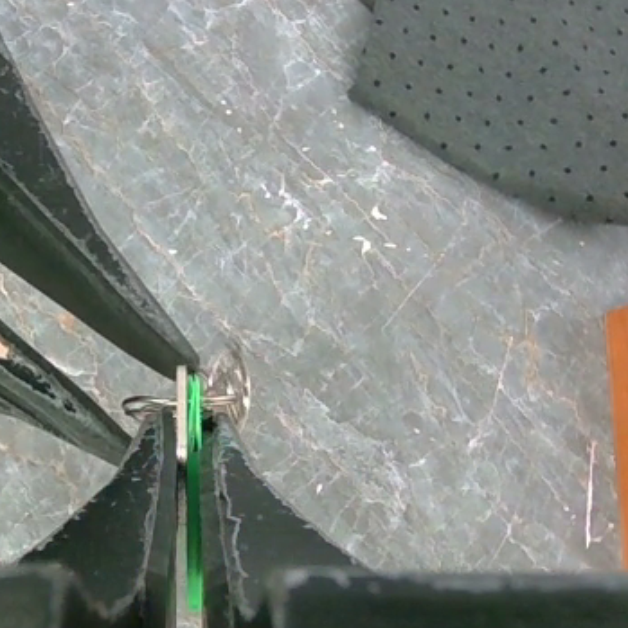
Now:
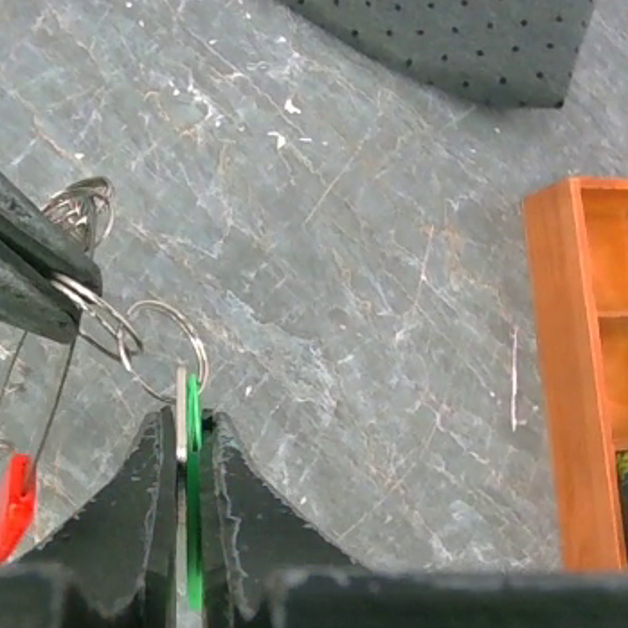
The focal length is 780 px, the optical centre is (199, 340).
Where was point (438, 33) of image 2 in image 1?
[526, 149]
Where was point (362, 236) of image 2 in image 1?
[441, 342]
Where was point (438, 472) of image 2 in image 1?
hidden
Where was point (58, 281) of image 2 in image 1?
moved
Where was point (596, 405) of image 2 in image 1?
out of view
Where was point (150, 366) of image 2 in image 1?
hidden
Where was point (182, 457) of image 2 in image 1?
on the gripper
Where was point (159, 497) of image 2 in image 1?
on the gripper
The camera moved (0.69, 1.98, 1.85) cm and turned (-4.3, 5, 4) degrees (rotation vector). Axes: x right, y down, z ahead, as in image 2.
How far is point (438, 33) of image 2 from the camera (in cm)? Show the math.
Match in image 1: (526, 149)
Lens distortion: small
Corrected for the turn = (526, 149) rotated by (4.3, -5, -4) degrees = (439, 73)
Shift in y = 73 - 33 = 40 px
Pixels from centre = 73 - 340 = -267 px
Depth = (focal length × move down - pixels from centre × move ahead) / shift = (780 × 1.98 - (-267) × 1.85) / 40 = (1544.4 - (-493.95)) / 40 = 2038.35 / 40 = 51.0 cm
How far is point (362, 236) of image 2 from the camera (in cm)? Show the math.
Match in image 1: (441, 342)
Lens distortion: small
Corrected for the turn = (441, 342) rotated by (4.3, -5, -4) degrees = (366, 270)
Shift in y = 270 - 236 = 34 px
Pixels from centre = 270 - 340 = -70 px
Depth = (focal length × move down - pixels from centre × move ahead) / shift = (780 × 1.98 - (-70) × 1.85) / 34 = (1544.4 - (-129.5)) / 34 = 1673.9 / 34 = 49.2 cm
